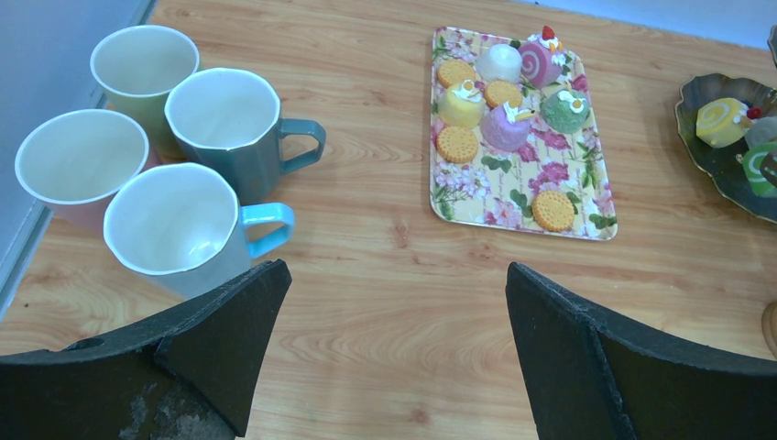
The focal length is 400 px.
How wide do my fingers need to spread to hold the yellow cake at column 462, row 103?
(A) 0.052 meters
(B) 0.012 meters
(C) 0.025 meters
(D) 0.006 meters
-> (A) 0.052 meters
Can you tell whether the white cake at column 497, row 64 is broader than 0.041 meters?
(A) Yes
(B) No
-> (A) Yes
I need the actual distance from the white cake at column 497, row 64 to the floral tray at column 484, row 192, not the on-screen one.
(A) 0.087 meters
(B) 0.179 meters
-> (B) 0.179 meters
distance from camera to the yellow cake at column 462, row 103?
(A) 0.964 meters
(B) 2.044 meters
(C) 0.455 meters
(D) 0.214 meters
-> (C) 0.455 meters
